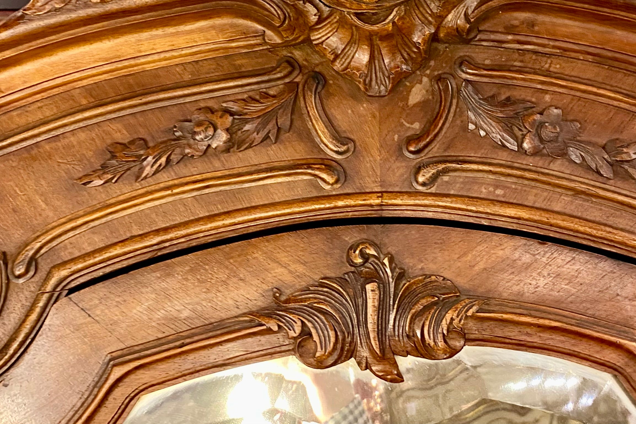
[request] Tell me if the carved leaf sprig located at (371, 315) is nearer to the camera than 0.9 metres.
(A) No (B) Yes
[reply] A
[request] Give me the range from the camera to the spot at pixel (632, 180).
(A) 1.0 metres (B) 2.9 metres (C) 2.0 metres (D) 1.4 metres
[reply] D
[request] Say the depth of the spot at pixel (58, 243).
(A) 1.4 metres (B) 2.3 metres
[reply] A
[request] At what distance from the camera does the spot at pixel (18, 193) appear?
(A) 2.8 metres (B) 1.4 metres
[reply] B
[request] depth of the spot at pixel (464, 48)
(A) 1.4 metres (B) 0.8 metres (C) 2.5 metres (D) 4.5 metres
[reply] A
